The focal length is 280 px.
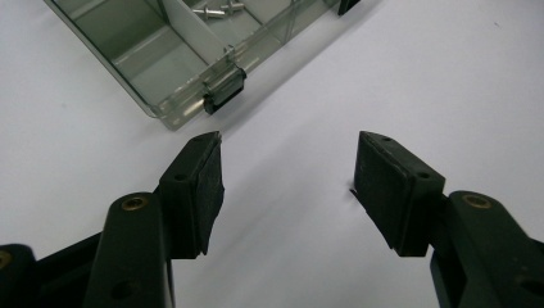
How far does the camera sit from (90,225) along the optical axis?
15.2 centimetres

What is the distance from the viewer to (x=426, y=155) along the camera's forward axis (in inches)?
7.12

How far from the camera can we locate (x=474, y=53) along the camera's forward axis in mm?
206

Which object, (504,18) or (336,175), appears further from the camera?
(504,18)

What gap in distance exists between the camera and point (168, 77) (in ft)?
0.581

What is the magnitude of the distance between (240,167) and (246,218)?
3.0cm

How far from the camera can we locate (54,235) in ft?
0.488

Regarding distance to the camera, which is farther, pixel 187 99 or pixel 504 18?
pixel 504 18

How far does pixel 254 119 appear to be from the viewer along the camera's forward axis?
176mm

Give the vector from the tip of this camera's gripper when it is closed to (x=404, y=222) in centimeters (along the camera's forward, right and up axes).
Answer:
(-3.0, 3.3, -2.4)

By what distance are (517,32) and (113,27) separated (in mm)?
288

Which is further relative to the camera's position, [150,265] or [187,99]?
[187,99]

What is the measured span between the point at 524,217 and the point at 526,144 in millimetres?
51

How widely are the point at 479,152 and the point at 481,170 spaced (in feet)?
0.040

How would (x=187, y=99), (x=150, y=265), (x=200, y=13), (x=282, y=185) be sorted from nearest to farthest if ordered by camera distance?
(x=150, y=265), (x=187, y=99), (x=282, y=185), (x=200, y=13)

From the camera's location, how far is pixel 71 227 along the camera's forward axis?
0.150 meters

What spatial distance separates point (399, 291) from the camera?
0.158 metres

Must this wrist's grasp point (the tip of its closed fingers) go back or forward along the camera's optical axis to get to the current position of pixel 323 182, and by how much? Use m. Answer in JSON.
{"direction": "forward", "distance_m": 0.062}

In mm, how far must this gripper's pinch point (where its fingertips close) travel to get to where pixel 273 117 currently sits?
72

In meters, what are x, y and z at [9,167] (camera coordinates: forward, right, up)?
(0.156, -0.148, -0.007)

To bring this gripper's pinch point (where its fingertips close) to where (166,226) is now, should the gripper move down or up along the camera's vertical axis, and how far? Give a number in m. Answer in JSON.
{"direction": "down", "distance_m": 0.023}

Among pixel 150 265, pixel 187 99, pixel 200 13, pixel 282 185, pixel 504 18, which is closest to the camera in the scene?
pixel 150 265

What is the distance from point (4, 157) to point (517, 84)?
339 mm

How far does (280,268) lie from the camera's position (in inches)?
6.11

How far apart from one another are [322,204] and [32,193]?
6.44 inches

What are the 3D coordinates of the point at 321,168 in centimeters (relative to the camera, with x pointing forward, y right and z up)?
(17.2, 3.0, -0.9)

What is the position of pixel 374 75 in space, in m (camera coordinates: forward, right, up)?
(0.192, 0.071, 0.055)
